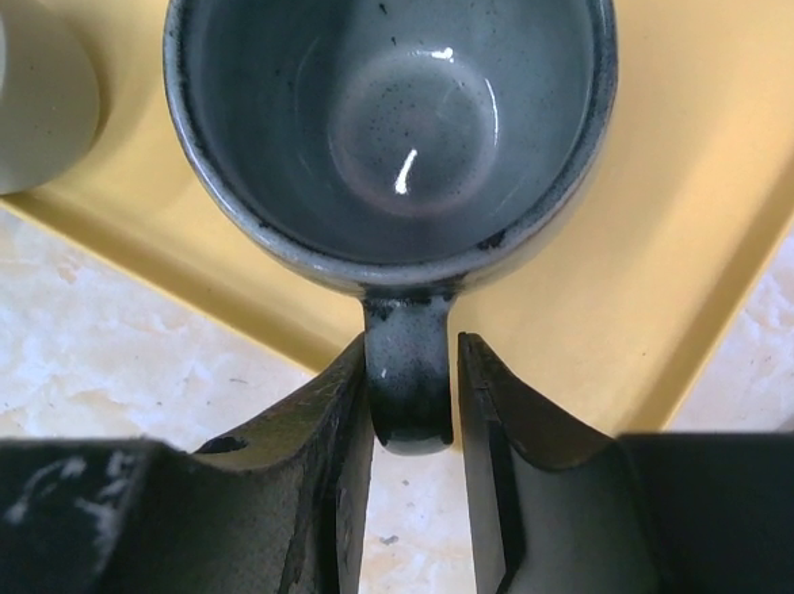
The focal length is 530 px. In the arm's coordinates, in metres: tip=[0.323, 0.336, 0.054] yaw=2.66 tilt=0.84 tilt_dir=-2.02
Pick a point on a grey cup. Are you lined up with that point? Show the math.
Grey cup: at (389, 107)
Going straight down, the gripper lands at: (420, 345)
Error right in the image ~ -0.008 m
Error up in the image ~ 0.065 m
Image right, in the arm's axes = (cos(yaw), sin(yaw)) = (cos(2.66), sin(2.66)) = (-0.886, 0.463)
Image up, in the arm's axes = (-sin(yaw), cos(yaw)) = (-0.463, -0.886)
Move = error right * image right + error up * image up = -0.008 * (-0.886, 0.463) + 0.065 * (-0.463, -0.886) = (-0.023, -0.061) m
Goal = tip + move = (0.323, 0.336) + (-0.023, -0.061) = (0.300, 0.275) m
Length of the move = sqrt((-0.023)**2 + (-0.061)**2) = 0.065 m
Lined up (within 0.02 m)? 0.065 >= 0.02, so no
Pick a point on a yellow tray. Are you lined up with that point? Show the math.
Yellow tray: at (745, 35)
Going straight down, the gripper lands at: (420, 345)
Error right in the image ~ 0.105 m
Error up in the image ~ 0.099 m
Image right, in the arm's axes = (cos(yaw), sin(yaw)) = (cos(2.66), sin(2.66)) = (-0.886, 0.463)
Image up, in the arm's axes = (-sin(yaw), cos(yaw)) = (-0.463, -0.886)
Move = error right * image right + error up * image up = 0.105 * (-0.886, 0.463) + 0.099 * (-0.463, -0.886) = (-0.139, -0.039) m
Goal = tip + move = (0.323, 0.336) + (-0.139, -0.039) = (0.184, 0.297) m
Length of the move = sqrt((-0.139)**2 + (-0.039)**2) = 0.144 m
Lined up (within 0.02 m)? 0.144 >= 0.02, so no
